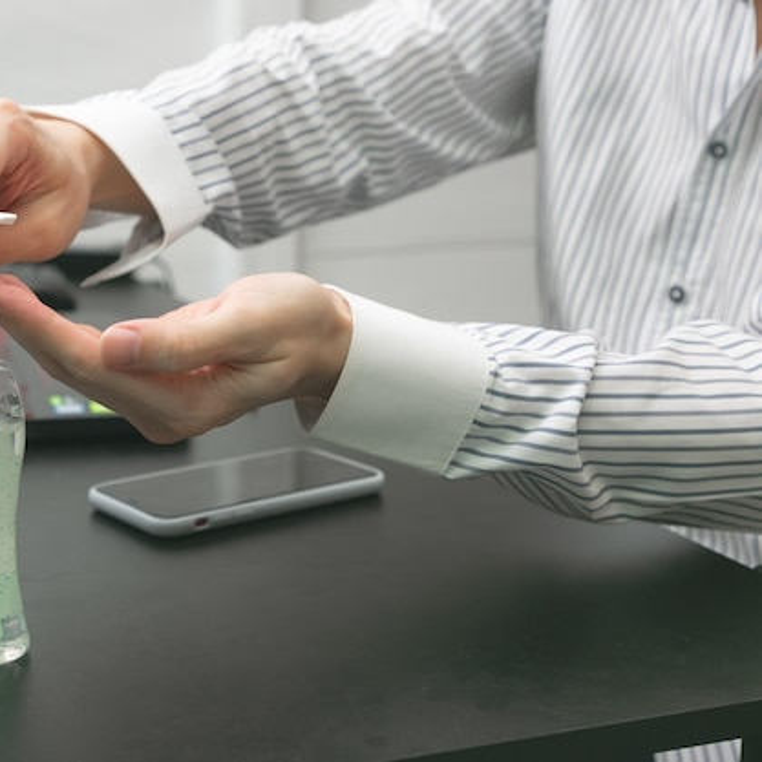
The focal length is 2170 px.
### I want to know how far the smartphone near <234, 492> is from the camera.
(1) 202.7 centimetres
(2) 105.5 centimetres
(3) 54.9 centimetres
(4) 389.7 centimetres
2

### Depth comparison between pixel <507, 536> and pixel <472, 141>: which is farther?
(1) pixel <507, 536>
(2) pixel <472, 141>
2

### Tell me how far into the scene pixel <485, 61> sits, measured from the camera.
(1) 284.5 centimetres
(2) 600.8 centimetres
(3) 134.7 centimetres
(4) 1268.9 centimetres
3

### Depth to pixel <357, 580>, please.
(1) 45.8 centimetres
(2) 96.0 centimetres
2

